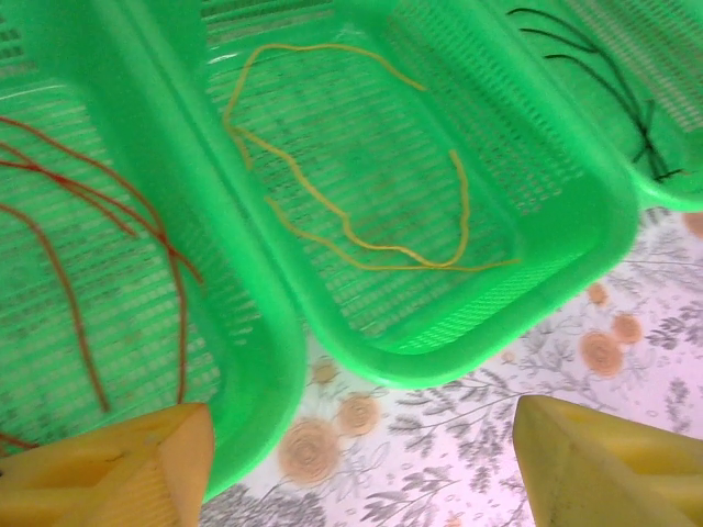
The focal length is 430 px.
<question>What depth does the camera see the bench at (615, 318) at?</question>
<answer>~38 cm</answer>
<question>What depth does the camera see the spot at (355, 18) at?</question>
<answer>~43 cm</answer>
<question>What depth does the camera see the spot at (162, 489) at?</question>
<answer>~7 cm</answer>
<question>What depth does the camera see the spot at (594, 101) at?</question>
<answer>~49 cm</answer>
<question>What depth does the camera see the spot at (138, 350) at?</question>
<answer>~29 cm</answer>
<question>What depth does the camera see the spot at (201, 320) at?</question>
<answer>~30 cm</answer>
